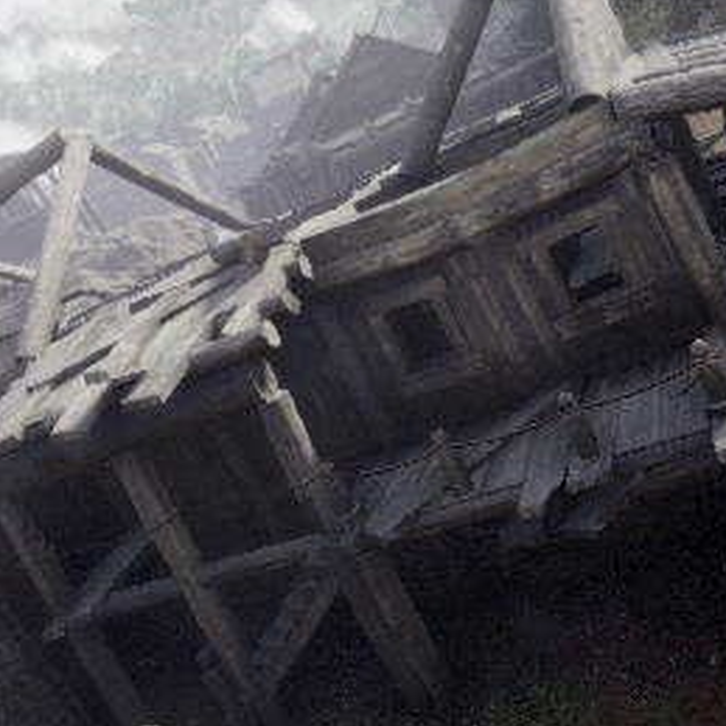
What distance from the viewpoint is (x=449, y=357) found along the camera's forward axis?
12.3 m

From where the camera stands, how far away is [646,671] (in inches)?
399

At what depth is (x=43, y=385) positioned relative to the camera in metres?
12.4

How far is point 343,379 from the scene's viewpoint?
12633 mm

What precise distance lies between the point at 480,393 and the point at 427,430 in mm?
946

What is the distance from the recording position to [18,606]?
13840 millimetres

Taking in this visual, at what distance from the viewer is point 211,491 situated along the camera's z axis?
14070 mm

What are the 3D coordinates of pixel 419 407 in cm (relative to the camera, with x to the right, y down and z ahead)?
(83, 68, 1252)

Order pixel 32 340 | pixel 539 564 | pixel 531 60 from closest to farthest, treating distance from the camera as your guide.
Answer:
pixel 539 564 → pixel 32 340 → pixel 531 60

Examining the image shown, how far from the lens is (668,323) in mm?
11021

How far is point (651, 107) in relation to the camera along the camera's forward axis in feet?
33.7

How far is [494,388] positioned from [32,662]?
7.89 meters

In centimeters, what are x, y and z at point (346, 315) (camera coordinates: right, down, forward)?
(-17, -59, 1251)

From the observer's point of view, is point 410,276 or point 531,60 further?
point 531,60

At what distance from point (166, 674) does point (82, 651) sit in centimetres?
264

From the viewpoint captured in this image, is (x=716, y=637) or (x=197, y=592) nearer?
(x=716, y=637)

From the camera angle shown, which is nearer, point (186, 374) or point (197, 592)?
point (186, 374)

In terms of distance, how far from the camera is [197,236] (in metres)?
44.0

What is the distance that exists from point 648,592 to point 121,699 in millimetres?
7774

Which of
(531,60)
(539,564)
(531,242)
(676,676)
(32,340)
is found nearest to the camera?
(676,676)

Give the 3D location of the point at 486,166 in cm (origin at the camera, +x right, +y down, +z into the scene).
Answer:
(155, -233, 1115)

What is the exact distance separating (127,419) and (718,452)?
694 centimetres

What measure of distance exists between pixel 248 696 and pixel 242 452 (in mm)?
3544
